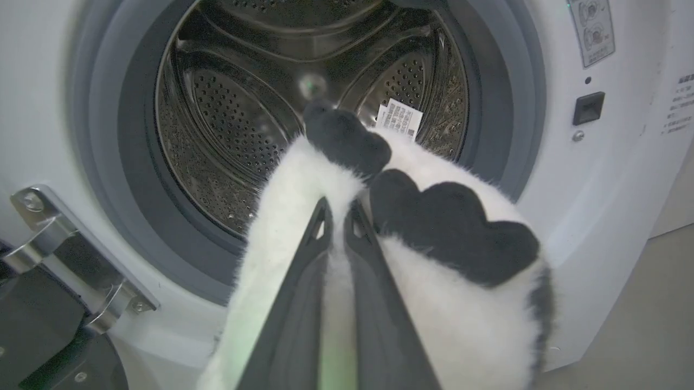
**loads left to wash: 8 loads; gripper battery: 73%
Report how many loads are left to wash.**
8 loads

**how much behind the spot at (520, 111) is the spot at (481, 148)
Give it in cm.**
5.4 centimetres

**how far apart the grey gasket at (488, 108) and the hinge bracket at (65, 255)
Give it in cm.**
36.1 centimetres

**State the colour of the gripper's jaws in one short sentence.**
The gripper's jaws are black.

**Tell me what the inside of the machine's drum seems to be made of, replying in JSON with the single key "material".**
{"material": "metal"}

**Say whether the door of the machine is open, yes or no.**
Yes, it's open.

